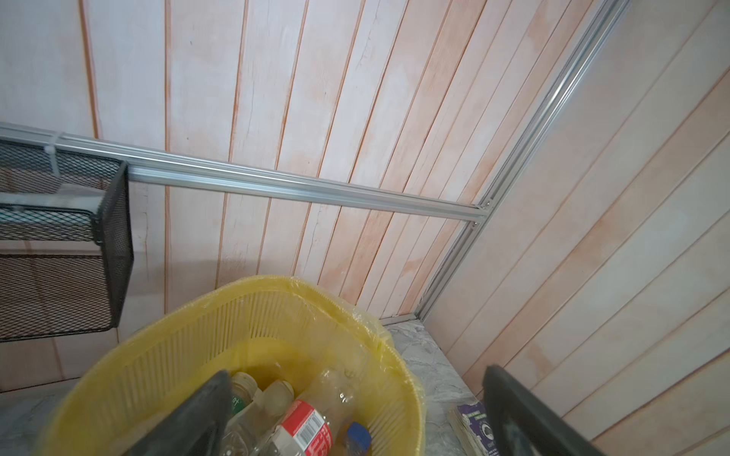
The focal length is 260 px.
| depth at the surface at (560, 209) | 0.59 m |
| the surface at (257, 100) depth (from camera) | 0.35 m |
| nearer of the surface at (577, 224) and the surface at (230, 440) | The surface at (230, 440) |
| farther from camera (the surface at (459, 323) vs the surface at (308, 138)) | The surface at (459, 323) |
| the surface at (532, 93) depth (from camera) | 0.57 m |
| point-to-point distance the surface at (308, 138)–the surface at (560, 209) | 0.58 m |
